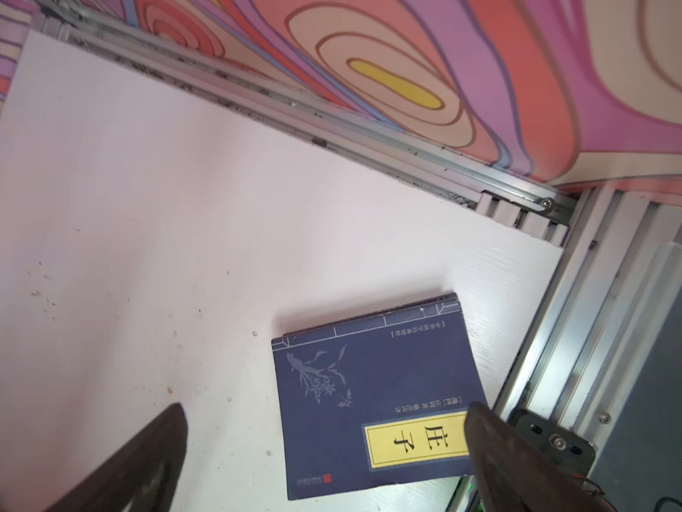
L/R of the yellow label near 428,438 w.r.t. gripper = right
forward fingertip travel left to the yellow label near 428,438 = 10cm
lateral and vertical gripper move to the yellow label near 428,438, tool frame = right: 9cm; down: 16cm
